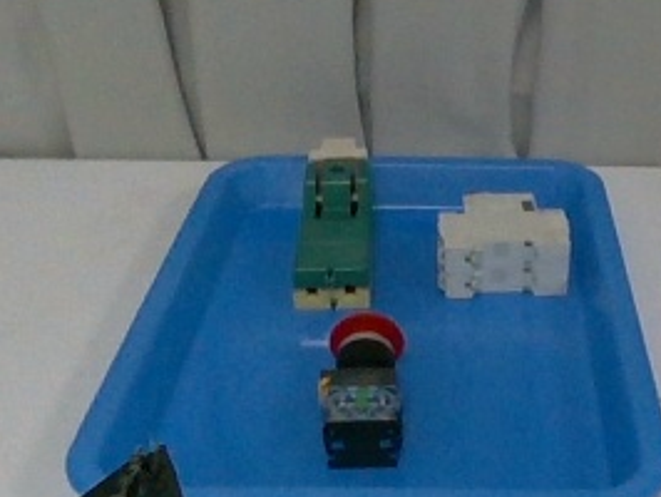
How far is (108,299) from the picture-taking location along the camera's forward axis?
0.610m

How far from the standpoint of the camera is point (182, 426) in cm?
50.0

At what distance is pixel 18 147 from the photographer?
0.771 meters

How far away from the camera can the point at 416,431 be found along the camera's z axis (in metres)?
0.485

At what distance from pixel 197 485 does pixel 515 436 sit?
154 millimetres

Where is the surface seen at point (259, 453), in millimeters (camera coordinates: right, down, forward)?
(-32, 97, 478)

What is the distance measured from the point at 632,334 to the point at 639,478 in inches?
4.18

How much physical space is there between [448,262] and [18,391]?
24.1 centimetres

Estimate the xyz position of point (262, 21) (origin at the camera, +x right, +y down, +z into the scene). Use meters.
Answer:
(-0.043, -0.151, 0.673)

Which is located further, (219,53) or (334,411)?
(219,53)

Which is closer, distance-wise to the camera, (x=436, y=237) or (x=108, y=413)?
(x=108, y=413)

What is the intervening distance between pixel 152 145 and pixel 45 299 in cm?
16.0

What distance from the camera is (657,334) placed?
1.778ft

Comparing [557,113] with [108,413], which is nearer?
[108,413]

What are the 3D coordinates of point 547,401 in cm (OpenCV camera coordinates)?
(11.1, 7.8, 49.7)

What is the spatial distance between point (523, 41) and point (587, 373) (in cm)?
26.1

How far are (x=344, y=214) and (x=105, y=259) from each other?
0.155 m

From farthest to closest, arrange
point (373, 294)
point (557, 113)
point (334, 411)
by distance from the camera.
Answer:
point (557, 113)
point (373, 294)
point (334, 411)

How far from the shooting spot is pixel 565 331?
0.549 metres

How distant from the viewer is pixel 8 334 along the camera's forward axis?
0.585m

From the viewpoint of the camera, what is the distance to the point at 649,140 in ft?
2.233

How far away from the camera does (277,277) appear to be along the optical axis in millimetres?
618

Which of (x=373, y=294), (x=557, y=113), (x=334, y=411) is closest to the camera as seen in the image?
(x=334, y=411)
